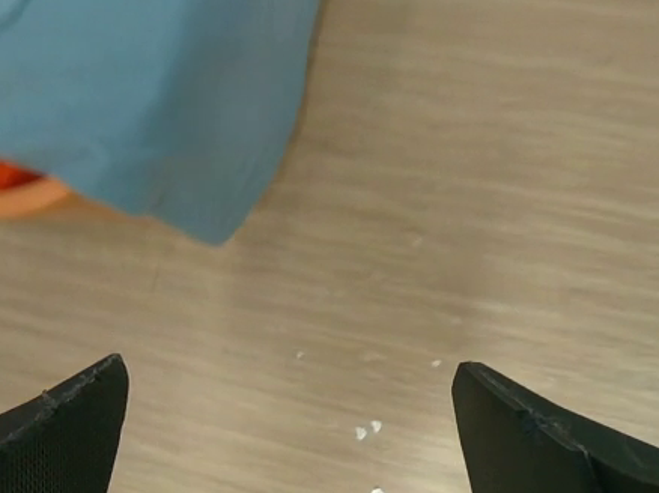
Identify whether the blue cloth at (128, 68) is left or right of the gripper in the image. left
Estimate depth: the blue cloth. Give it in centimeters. approx. 20.0 centimeters
